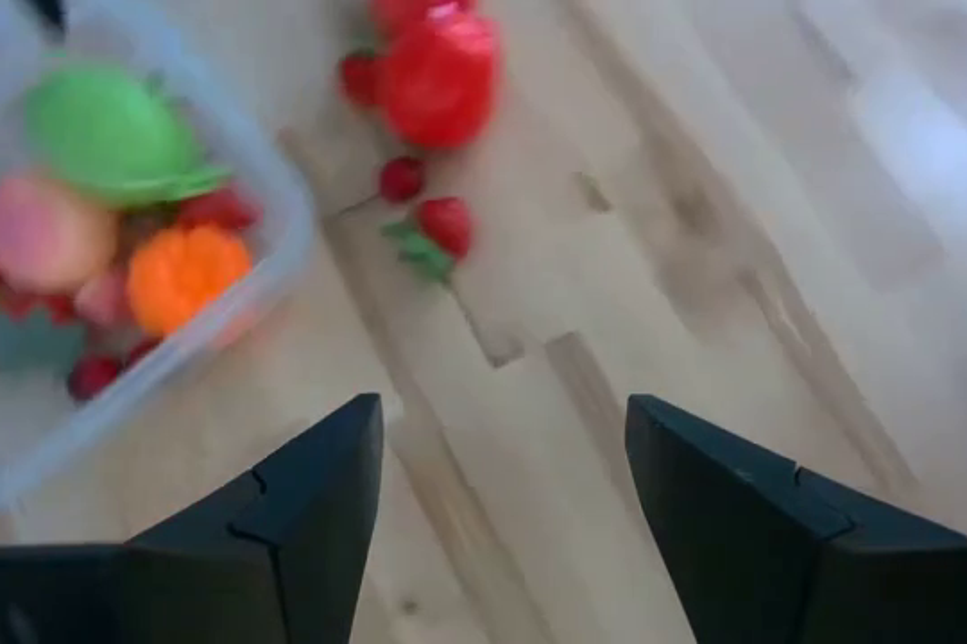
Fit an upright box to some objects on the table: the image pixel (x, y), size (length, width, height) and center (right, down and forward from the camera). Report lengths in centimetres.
- red toy strawberry: [226, 208], [3.0, 1.5, 3.6], [-11.7, -4.5, 26.1] cm
- red toy strawberry: [439, 233], [3.6, 3.2, 3.4], [-2.0, -3.5, 26.2] cm

